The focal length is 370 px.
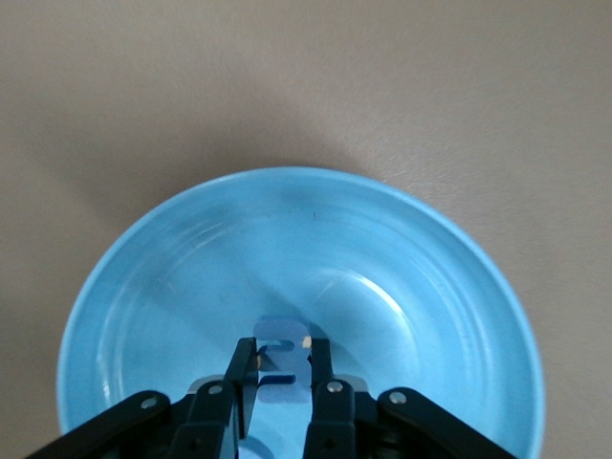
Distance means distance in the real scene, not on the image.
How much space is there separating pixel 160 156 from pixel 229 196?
0.148 feet

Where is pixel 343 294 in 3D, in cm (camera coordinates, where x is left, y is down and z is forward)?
(-1.6, 2.8, 16.6)

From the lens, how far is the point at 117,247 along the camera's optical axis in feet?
0.480

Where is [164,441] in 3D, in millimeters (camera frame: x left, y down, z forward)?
(41, 60, 105)

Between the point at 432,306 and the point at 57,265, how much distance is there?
0.573ft

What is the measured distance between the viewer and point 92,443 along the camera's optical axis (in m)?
0.094

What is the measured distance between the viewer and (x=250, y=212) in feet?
0.508

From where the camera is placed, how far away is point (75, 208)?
17.1 centimetres

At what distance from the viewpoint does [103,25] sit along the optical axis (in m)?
0.161

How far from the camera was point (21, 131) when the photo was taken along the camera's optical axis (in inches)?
6.61

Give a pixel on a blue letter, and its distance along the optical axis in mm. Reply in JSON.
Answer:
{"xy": [282, 360], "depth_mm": 147}

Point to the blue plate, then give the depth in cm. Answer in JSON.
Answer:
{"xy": [143, 286], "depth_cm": 16.0}

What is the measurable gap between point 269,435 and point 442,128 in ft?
0.526

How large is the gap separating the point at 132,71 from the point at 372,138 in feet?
0.362

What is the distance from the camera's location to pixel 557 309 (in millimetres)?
166

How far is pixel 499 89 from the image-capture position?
0.515 feet
